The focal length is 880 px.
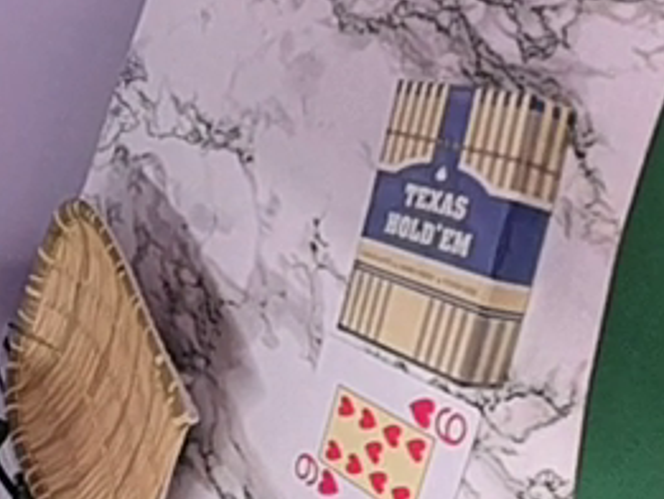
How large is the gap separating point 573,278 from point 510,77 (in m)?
0.074

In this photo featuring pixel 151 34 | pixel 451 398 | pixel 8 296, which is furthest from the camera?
pixel 8 296

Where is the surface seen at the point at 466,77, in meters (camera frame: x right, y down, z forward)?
(0.048, -0.060, 0.305)

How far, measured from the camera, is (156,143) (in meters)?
0.490

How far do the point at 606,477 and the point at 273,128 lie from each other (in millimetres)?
226

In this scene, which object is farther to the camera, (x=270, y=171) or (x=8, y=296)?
(x=8, y=296)

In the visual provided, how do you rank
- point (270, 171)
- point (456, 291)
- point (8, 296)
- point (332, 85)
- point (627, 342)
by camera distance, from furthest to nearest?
point (8, 296)
point (270, 171)
point (332, 85)
point (456, 291)
point (627, 342)

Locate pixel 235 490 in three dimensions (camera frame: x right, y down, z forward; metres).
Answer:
(-0.042, 0.106, 0.376)

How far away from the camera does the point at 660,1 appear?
0.244 metres

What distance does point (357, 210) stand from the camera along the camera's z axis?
1.119 ft

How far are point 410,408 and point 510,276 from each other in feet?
0.221

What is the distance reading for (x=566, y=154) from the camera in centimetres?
26.7

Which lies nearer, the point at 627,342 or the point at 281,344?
the point at 627,342

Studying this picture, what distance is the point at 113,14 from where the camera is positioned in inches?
22.43

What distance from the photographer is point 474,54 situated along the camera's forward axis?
30.3cm

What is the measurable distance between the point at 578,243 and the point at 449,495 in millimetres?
92

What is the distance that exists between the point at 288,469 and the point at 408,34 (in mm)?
180

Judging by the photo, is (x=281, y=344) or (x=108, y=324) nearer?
(x=281, y=344)

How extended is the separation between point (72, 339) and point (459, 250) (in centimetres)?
31.4

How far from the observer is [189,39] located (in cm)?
47.7

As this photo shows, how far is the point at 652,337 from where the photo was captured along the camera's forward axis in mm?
232

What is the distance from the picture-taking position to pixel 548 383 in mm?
259

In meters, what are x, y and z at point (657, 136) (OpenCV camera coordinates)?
(0.094, -0.032, 0.239)
